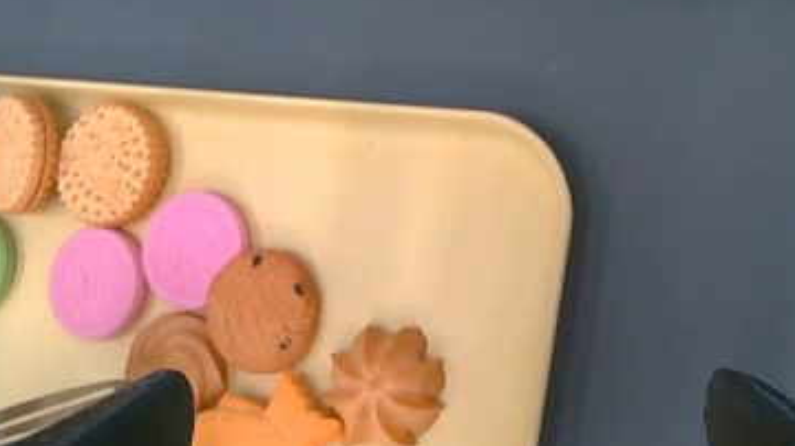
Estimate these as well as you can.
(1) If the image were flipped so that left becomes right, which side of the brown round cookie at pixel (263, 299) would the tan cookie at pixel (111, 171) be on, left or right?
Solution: Right
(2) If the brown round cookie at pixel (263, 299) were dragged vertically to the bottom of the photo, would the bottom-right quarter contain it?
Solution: No
